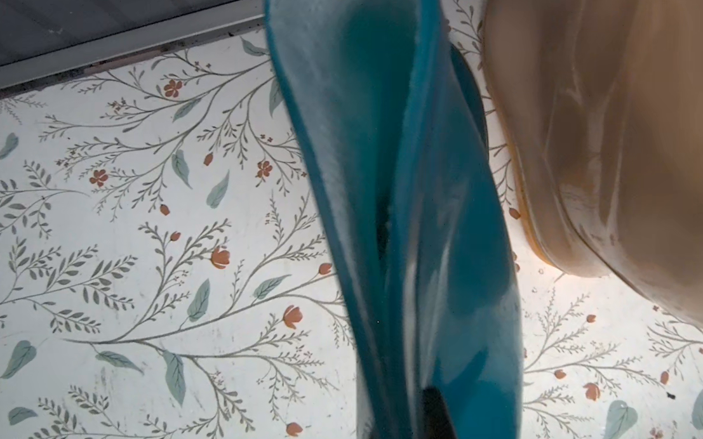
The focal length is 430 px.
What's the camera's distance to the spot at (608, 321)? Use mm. Around 301 mm.
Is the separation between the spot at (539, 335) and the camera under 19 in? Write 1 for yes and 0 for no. 1
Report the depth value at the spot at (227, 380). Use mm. Around 352 mm.
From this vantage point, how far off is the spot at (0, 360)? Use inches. Around 15.3 in.
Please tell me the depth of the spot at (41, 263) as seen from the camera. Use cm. Around 39.1 cm.
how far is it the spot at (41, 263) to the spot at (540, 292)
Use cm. Around 39.9 cm.
